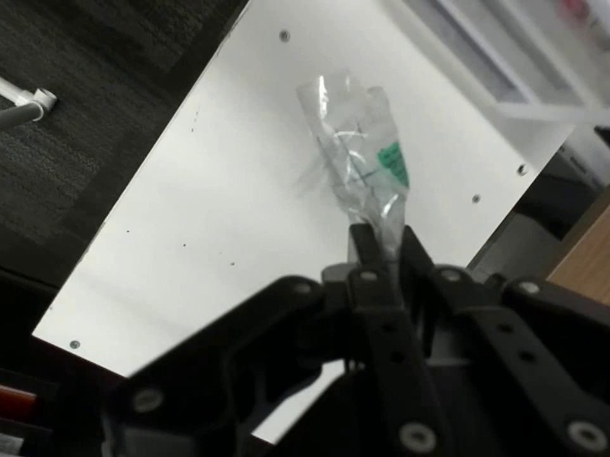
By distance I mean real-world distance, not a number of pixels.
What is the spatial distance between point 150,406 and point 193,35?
1097 mm

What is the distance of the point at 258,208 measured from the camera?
384 millimetres

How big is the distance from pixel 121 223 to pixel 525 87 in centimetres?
31.8

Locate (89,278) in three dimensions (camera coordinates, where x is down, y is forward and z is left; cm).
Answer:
(4.0, 36.9, 17.1)

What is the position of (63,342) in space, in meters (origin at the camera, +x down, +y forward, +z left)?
(0.094, 0.382, 0.198)

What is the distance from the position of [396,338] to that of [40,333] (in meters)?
0.37

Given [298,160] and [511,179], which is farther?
[511,179]

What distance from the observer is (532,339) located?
94 mm

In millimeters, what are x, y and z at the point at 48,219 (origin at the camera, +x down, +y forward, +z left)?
(-20, 1096, 605)

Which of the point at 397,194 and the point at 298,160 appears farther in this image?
the point at 298,160

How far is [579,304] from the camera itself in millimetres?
114

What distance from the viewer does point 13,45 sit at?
97.3 cm

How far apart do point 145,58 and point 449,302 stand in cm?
108.1

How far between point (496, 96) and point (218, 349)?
37.1cm

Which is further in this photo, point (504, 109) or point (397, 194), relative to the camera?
point (504, 109)

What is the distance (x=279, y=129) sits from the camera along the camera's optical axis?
369 mm

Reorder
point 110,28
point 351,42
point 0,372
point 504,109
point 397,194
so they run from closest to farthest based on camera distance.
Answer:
1. point 397,194
2. point 351,42
3. point 504,109
4. point 0,372
5. point 110,28

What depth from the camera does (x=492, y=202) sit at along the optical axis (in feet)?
1.42

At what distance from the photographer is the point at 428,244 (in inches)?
16.98

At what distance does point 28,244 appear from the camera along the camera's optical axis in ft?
3.62

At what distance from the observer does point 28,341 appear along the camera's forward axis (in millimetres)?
961

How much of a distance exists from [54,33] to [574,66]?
1.04m

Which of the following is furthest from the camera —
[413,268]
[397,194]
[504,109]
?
[504,109]
